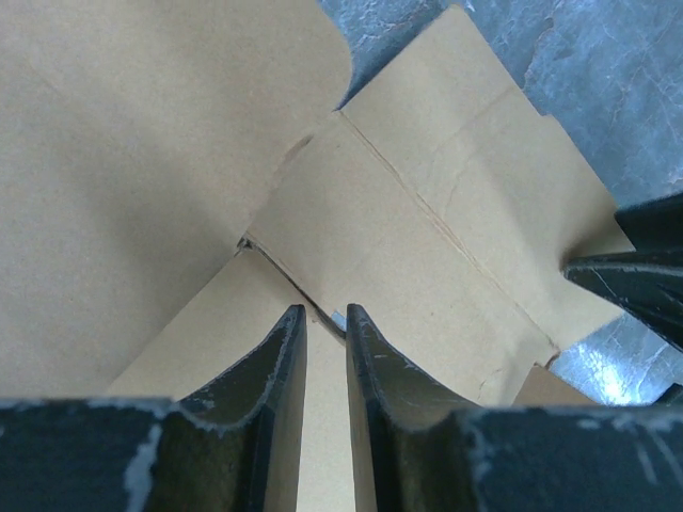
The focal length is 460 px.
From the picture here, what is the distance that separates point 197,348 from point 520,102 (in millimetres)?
183

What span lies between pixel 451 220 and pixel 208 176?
11.1 cm

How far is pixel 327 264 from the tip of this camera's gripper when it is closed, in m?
0.054

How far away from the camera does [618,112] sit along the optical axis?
238 mm

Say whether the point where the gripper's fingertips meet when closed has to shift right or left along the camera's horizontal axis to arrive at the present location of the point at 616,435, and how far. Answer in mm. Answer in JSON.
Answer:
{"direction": "right", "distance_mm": 24}

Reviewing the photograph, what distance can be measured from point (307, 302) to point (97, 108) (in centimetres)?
11.0

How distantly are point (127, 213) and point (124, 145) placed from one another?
0.025 m

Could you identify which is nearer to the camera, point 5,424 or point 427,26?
point 5,424

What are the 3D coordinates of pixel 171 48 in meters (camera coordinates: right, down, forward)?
(-0.062, -0.076, 0.166)

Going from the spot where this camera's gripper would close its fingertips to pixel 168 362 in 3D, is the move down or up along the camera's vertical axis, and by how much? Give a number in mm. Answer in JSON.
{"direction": "down", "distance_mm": 24}

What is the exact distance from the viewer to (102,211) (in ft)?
0.553

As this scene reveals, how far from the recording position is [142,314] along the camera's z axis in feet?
0.589

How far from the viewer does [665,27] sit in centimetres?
23.8

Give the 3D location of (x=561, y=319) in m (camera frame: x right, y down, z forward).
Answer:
(0.117, 0.034, 0.248)

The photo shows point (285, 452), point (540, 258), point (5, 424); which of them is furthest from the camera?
point (540, 258)

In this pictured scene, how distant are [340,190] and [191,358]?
0.094m

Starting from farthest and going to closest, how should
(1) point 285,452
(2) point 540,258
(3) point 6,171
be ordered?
(2) point 540,258 > (3) point 6,171 > (1) point 285,452

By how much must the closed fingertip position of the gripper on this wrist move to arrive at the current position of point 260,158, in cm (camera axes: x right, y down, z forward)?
(-2.7, -5.8, 3.5)

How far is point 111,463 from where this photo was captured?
3.0 cm

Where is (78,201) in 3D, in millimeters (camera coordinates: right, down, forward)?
(-96, -20, 165)

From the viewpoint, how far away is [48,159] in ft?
0.524

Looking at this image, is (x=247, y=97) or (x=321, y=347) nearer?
(x=247, y=97)

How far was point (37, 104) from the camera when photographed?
15.6cm

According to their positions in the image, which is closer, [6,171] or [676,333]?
[6,171]

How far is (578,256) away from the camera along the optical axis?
0.784 feet

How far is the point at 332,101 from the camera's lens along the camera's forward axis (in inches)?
7.45
